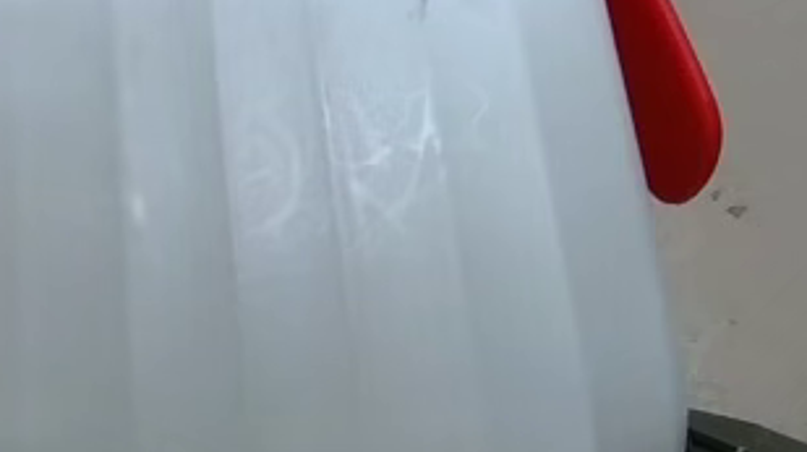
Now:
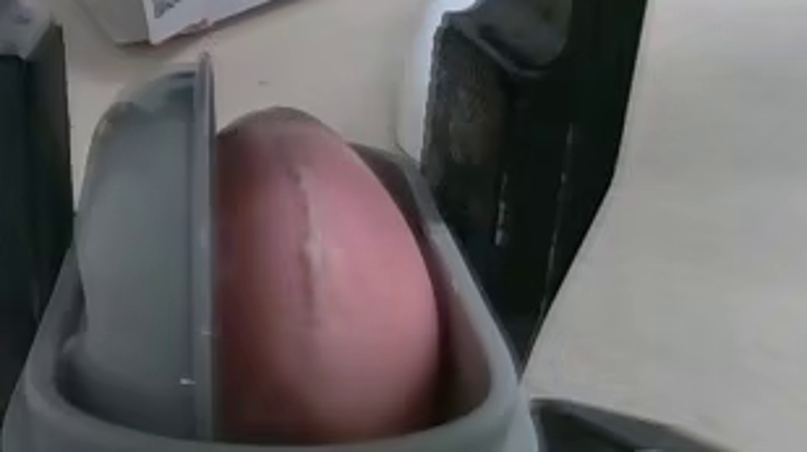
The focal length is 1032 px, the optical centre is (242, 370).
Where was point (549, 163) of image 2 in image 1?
moved
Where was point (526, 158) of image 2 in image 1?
moved
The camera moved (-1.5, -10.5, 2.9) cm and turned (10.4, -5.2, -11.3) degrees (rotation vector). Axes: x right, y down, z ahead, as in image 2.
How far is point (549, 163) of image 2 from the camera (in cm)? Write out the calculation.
Match in image 1: it moved, so can't triangulate
Depth by eye ≈ 10.2 cm
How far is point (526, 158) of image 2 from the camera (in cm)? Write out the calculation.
Match in image 1: it moved, so can't triangulate
Depth by eye ≈ 10.2 cm
